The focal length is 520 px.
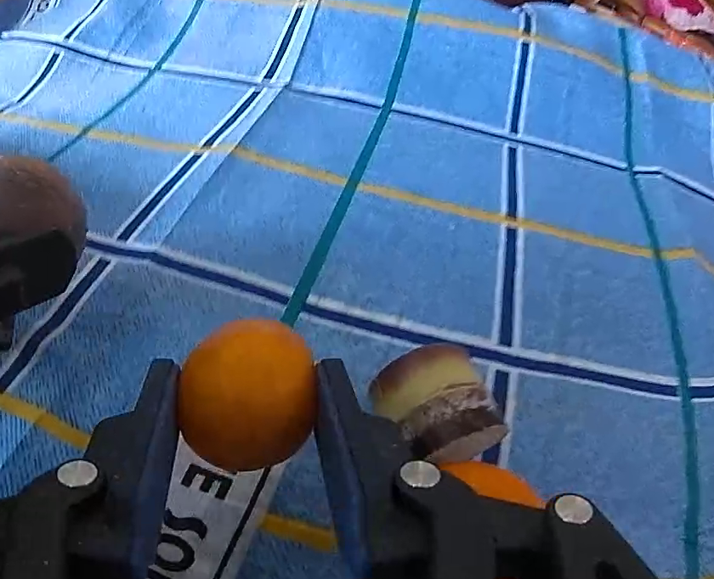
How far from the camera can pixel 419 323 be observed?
19.0 cm

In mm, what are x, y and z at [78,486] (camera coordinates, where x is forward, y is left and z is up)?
(67, 40, -31)

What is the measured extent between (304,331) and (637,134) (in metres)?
0.258

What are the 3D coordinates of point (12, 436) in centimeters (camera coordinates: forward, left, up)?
(13.1, 10.3, -4.9)

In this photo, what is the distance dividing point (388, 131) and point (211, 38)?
14.8 centimetres

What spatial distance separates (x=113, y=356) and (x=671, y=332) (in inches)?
8.56

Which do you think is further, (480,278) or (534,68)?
(534,68)

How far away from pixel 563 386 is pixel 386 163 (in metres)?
0.142

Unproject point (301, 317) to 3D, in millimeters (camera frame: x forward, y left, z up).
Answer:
(184, 19, -10)

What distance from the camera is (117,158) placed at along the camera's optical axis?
23.9 centimetres

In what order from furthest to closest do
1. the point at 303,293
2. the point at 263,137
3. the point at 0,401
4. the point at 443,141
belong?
the point at 443,141 → the point at 263,137 → the point at 303,293 → the point at 0,401

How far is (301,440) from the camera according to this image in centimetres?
11.4

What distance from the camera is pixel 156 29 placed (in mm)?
318

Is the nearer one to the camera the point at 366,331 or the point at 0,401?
the point at 0,401

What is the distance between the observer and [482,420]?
0.129 metres

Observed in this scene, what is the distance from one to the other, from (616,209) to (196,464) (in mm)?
233

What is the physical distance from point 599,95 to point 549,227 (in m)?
0.131

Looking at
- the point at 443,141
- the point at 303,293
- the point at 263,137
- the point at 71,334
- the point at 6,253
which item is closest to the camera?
the point at 6,253

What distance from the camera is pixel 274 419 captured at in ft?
0.352

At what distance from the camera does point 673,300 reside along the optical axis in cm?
20.5

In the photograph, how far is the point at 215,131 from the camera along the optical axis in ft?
0.858

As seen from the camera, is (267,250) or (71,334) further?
(267,250)

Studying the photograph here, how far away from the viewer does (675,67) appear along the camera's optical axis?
30.1 centimetres
